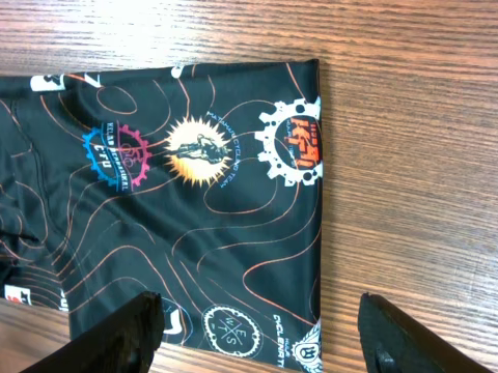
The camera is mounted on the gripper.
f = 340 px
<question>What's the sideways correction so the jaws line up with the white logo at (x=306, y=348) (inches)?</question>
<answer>1 in to the right.</answer>
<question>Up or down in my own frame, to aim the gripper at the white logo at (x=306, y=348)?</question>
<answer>Down.</answer>
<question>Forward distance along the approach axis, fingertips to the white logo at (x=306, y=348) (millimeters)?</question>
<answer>Approx. 74 mm.</answer>
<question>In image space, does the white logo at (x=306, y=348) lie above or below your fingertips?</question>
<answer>Below.</answer>
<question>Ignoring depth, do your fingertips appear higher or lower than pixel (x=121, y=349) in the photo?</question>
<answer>Higher.</answer>
